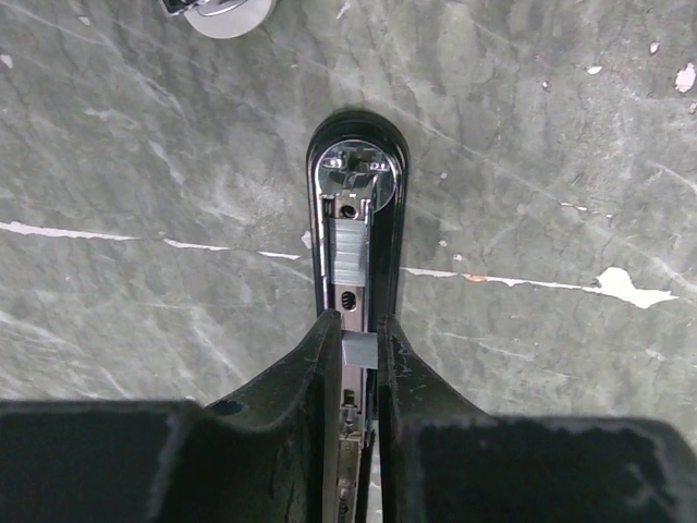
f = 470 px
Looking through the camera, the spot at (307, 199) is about 7.2 inches away.
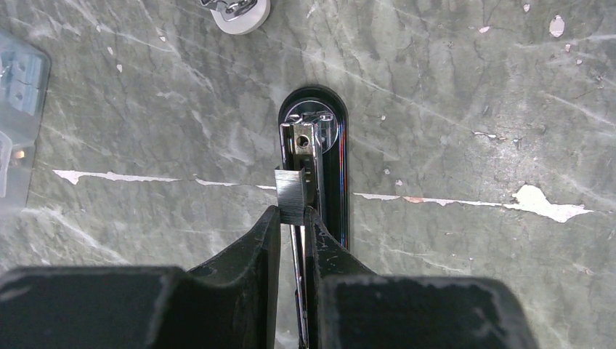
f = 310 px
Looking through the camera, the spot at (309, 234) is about 4.2 inches away.
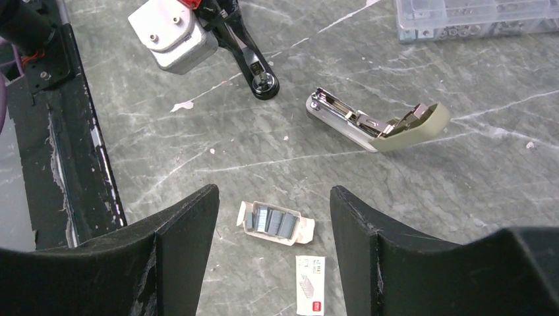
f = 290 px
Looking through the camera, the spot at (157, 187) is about 14.2 inches away.
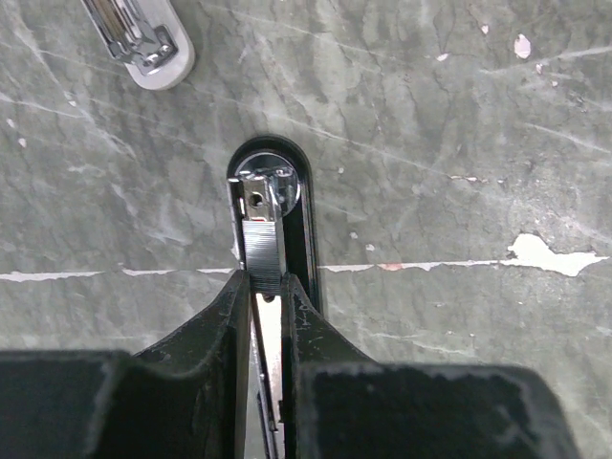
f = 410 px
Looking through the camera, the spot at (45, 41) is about 7.3 inches away.
